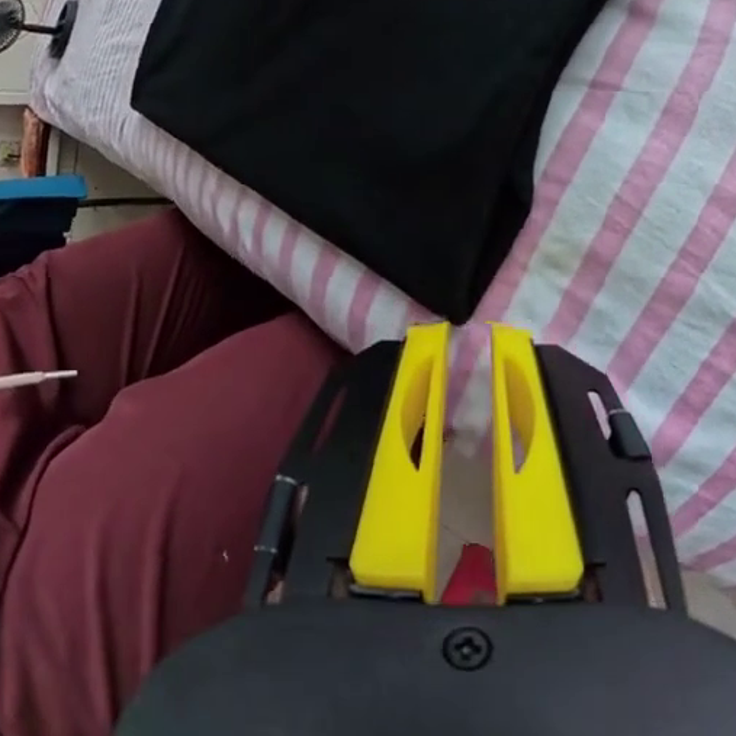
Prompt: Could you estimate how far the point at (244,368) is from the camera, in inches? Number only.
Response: 11.8

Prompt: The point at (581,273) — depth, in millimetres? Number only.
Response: 176

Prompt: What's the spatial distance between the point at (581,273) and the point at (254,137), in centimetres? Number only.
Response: 25.6

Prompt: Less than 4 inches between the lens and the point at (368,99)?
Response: no

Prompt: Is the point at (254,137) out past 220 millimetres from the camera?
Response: yes

